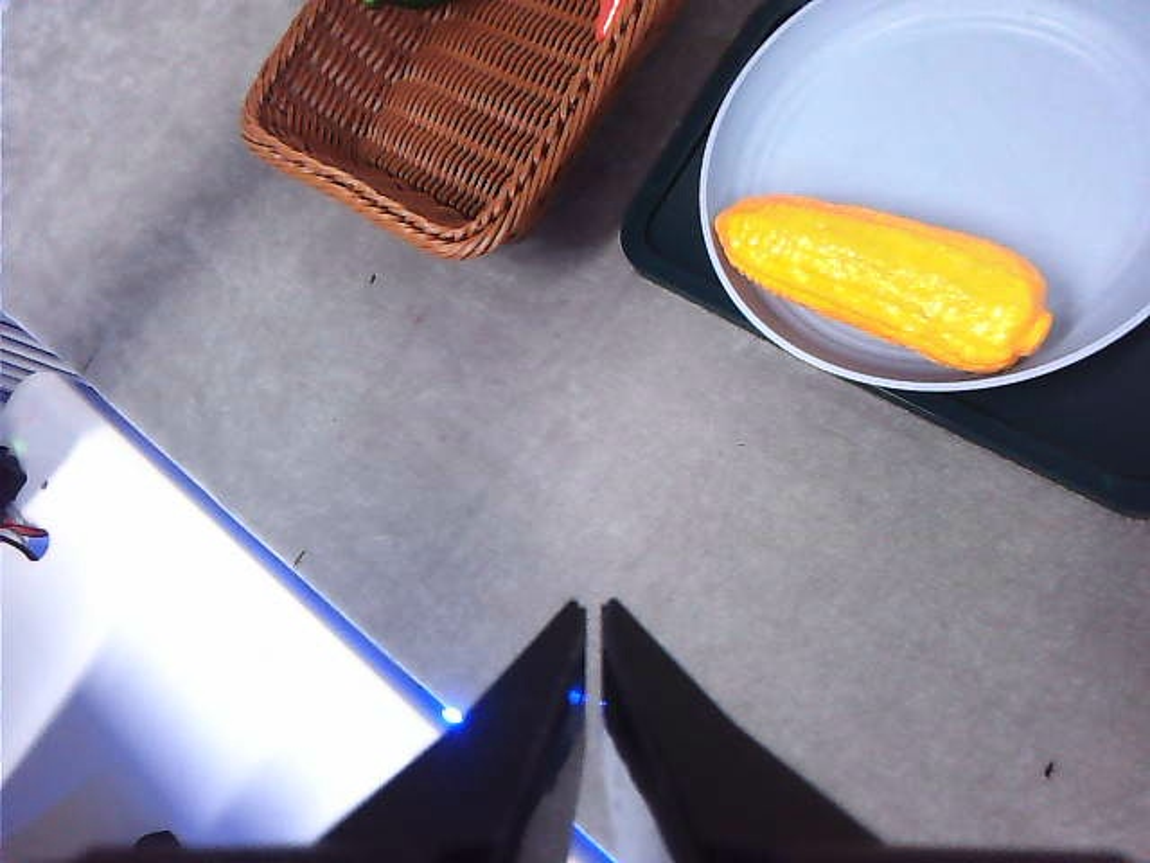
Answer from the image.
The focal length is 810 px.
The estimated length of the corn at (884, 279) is 139 mm.
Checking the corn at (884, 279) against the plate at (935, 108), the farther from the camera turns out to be the plate.
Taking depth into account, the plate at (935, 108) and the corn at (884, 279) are 106 mm apart.
